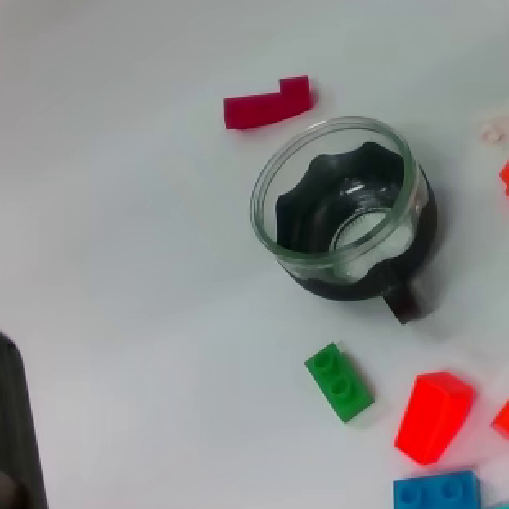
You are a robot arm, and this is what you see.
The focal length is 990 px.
The cup width in cm? Format: JSON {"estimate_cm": 8}
I'd like the distance from the camera to the cup. Report lengths in cm. Format: JSON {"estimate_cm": 46}
